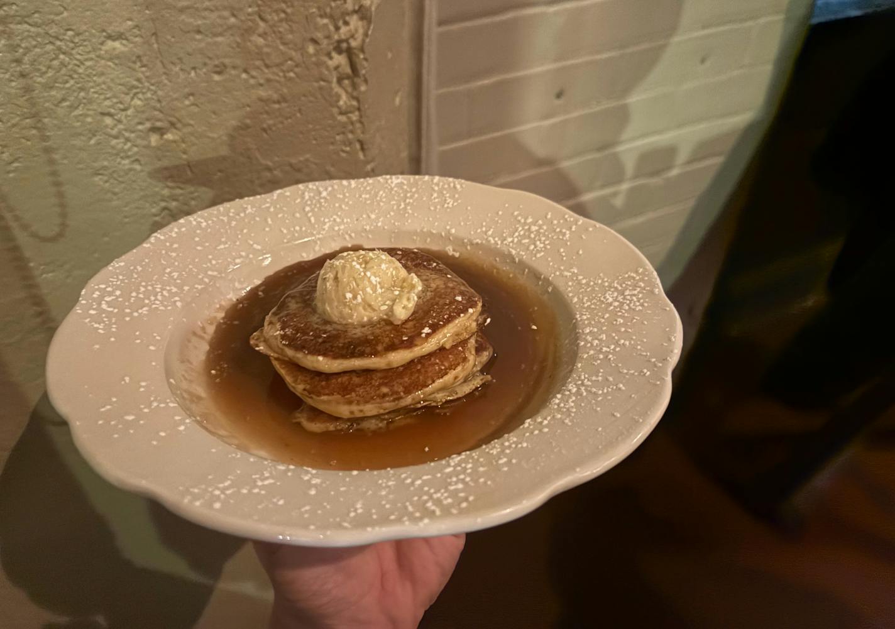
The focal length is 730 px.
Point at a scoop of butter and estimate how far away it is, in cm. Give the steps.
Position in the image: (365, 289)
Edges: (317, 288), (422, 289)
Span in pixels = sqrt((422 - 317)**2 + (289 - 288)**2) = 105 px
Actual span ~ 4.8 cm
Depth = focal length * actual span / span in pixels = 730 * 4.8 / 105 = 33.4 cm
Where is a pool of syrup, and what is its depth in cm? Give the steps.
Position in the image: (406, 440)
Edges: (210, 397), (554, 362)
Span in pixels = sqrt((554 - 210)**2 + (397 - 362)**2) = 346 px
Actual span ~ 16.2 cm
Depth = focal length * actual span / span in pixels = 730 * 16.2 / 346 = 34.2 cm
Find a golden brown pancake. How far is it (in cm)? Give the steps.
Position in the image: (375, 338)
Edges: (253, 345), (481, 302)
Span in pixels = sqrt((481 - 253)**2 + (345 - 302)**2) = 232 px
Actual span ~ 10.5 cm
Depth = focal length * actual span / span in pixels = 730 * 10.5 / 232 = 33.0 cm
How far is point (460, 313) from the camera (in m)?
0.335
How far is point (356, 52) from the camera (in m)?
0.432
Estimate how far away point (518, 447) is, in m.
0.272
